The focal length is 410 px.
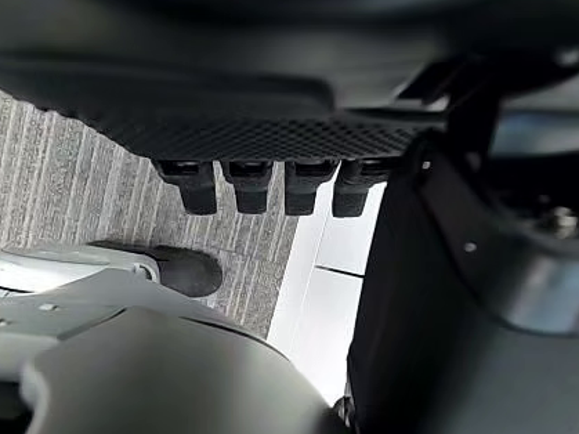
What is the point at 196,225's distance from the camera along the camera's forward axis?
0.59 m

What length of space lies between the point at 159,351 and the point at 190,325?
0.02m

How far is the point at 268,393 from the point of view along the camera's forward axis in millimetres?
72

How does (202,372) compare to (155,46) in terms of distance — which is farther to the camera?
(202,372)

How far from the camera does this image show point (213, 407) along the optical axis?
6.3 centimetres

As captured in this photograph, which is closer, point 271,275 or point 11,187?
point 11,187

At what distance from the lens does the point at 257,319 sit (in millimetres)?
623

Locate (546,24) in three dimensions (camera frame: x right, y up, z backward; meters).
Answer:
(0.027, 0.020, -0.047)

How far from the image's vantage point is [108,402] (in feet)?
0.19

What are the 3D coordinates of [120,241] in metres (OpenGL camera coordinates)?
(-0.227, -0.032, -0.547)

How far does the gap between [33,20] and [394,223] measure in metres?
0.05

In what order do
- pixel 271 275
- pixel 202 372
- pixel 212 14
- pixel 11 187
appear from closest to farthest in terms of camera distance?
1. pixel 212 14
2. pixel 202 372
3. pixel 11 187
4. pixel 271 275

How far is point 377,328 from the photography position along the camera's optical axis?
6.1 centimetres

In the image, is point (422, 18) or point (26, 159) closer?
point (422, 18)

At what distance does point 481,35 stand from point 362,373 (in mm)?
48

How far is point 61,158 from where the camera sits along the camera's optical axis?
521mm

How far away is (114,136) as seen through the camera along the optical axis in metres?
0.09

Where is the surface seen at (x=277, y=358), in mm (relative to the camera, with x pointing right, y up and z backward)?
(-3, -32, -90)

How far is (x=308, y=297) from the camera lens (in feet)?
1.81

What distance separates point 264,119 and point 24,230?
54.3 centimetres

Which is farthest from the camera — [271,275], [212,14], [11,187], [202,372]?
[271,275]

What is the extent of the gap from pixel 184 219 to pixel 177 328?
50.2cm

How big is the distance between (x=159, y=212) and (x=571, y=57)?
557mm
